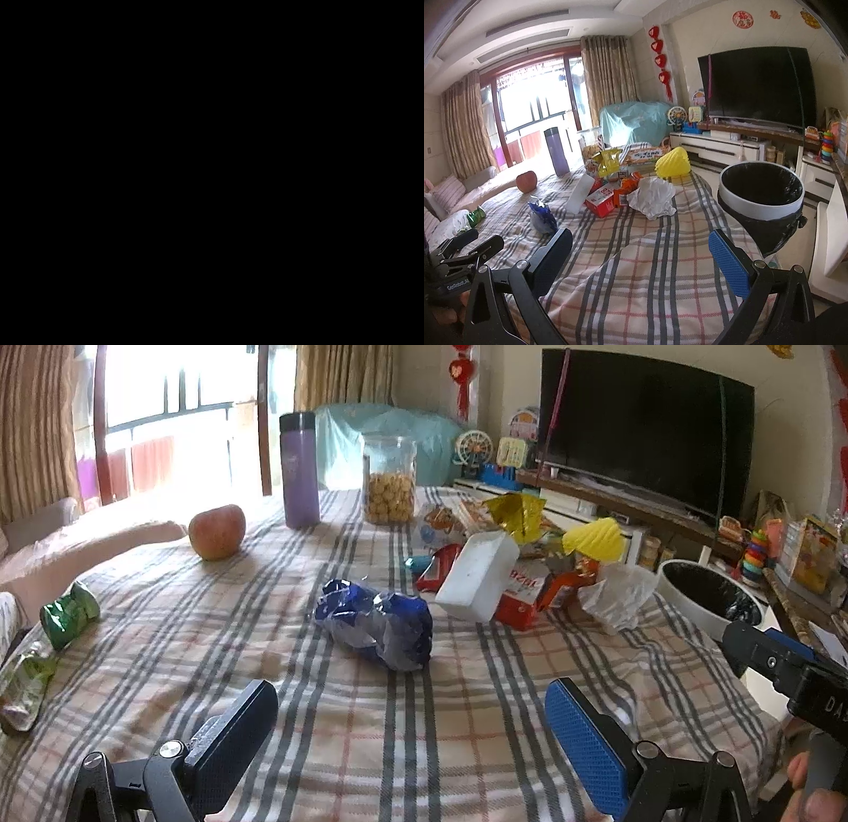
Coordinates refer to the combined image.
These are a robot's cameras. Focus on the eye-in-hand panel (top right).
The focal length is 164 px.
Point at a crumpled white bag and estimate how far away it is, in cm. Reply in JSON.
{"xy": [653, 198], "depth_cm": 26.1}
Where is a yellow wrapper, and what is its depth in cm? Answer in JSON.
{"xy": [673, 162], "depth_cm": 35.3}
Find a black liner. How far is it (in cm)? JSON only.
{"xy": [762, 194], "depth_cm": 33.7}
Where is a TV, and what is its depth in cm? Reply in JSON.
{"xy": [758, 85], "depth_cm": 94.4}
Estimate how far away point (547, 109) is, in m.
3.235
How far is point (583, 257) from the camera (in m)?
0.221
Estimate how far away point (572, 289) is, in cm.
16.6
